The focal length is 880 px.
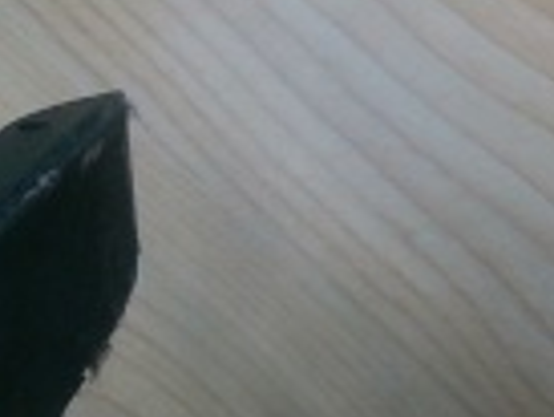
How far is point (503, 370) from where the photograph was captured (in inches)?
5.26

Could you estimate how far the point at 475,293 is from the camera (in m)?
0.138

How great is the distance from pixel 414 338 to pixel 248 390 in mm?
26

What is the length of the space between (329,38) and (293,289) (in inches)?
1.83

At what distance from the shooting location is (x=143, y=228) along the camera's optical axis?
144 millimetres

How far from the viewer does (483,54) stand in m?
0.154

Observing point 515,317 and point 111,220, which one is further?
point 515,317

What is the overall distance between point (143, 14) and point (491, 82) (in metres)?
0.063

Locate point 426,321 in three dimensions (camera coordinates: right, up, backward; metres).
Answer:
(0.024, -0.017, -0.137)

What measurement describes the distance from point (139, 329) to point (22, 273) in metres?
0.063

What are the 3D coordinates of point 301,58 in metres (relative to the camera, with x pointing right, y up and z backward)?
(0.005, 0.027, -0.155)

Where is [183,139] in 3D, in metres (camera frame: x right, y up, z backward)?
(-0.015, 0.012, -0.149)

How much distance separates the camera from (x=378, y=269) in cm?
14.0

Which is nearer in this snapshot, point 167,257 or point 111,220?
point 111,220

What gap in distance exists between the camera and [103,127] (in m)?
0.090

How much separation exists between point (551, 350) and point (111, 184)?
0.251ft

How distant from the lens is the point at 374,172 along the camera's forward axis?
0.146 meters

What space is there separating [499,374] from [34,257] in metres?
0.080

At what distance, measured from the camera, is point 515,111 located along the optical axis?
0.492ft

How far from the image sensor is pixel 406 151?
0.484 feet
